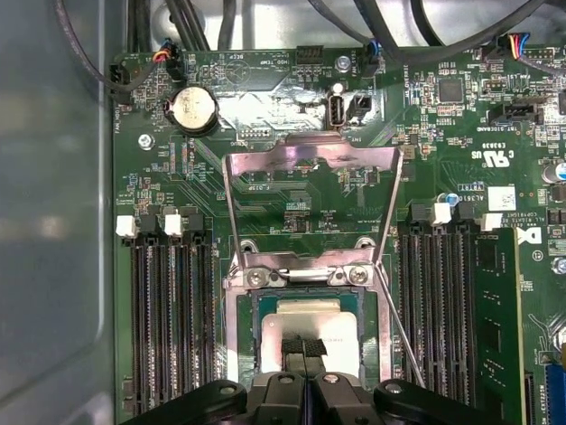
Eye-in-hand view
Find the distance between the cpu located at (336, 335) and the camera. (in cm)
Around 15.9 centimeters.
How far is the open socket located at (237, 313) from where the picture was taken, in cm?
The depth is 16.5 centimeters.
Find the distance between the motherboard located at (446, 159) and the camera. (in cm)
Approximately 17.1 centimeters.
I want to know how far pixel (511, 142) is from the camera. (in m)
Pixel (511, 142) sits about 0.172 meters away.
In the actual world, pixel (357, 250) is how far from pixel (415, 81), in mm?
That's roughly 86 millimeters.
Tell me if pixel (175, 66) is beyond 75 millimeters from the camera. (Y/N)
Y
